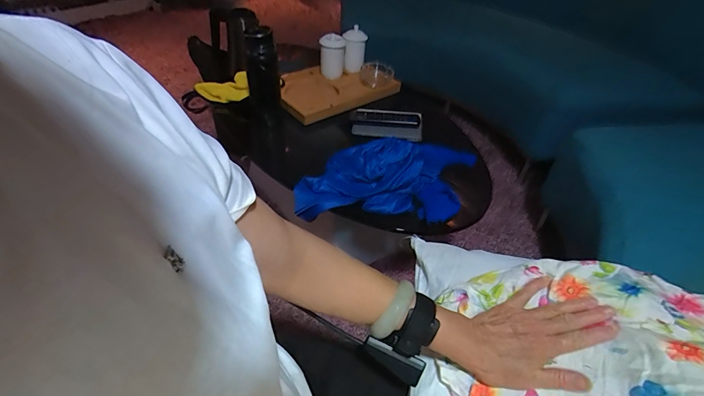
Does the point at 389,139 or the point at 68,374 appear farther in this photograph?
the point at 389,139

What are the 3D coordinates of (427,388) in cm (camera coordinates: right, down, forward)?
(8.6, 21.8, 41.8)

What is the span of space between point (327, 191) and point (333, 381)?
40.8cm

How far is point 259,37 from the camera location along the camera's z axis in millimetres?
837

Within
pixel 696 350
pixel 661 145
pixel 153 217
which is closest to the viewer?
pixel 153 217

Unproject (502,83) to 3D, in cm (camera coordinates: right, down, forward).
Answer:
(59.4, -45.1, 144.8)

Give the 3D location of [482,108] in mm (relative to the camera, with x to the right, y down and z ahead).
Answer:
(557, -384, 1570)

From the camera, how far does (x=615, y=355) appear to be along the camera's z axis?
38.3cm

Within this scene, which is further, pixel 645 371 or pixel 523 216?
pixel 523 216

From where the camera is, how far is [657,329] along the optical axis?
1.266 ft

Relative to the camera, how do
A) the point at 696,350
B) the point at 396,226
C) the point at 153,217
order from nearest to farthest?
1. the point at 153,217
2. the point at 696,350
3. the point at 396,226

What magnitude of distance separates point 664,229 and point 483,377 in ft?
3.254

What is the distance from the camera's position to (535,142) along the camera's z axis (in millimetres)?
1412

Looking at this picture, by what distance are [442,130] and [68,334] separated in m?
1.707

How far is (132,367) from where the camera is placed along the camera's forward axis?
0.487 ft

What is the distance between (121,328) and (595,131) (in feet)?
4.308

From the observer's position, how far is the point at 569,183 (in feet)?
4.028

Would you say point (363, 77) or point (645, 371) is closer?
point (645, 371)

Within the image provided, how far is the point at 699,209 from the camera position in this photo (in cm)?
99.3

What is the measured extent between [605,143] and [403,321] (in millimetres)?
1062

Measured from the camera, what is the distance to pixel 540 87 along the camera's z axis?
1328 mm

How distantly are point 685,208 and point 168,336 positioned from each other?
1301 mm

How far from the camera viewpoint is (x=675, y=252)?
103.0cm
